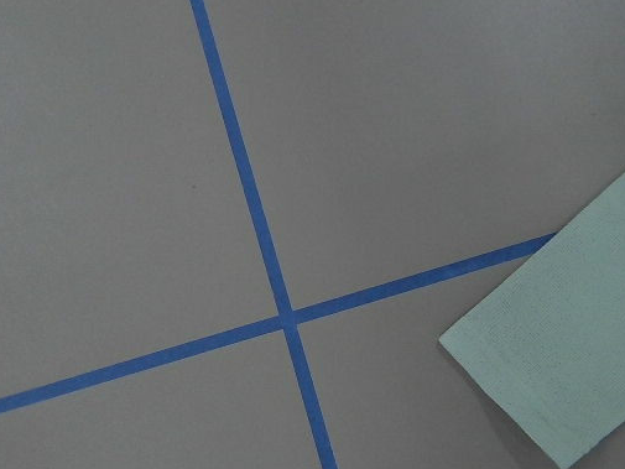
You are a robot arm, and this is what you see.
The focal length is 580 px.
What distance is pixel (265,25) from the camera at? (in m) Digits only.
0.44
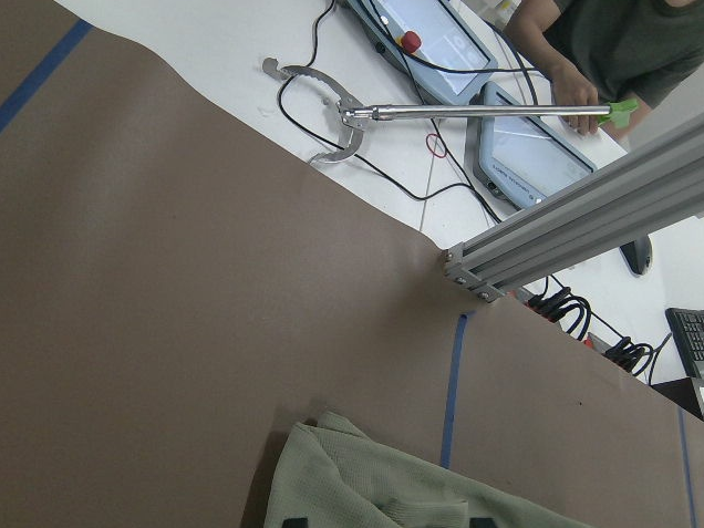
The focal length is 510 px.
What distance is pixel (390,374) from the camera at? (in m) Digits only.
0.43
